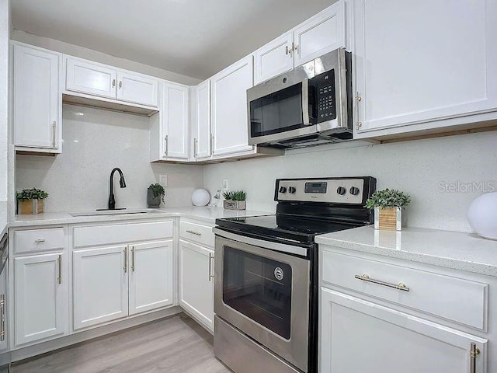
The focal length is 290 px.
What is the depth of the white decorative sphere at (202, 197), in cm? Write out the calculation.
Edges: (191, 197), (211, 197)
Actual size ≈ 21.6 cm
Size in the image = 211 - 191 = 20 px
Distance from the camera = focal length × actual size / size in the image = 290 × 21.6 / 20 = 313.2 cm
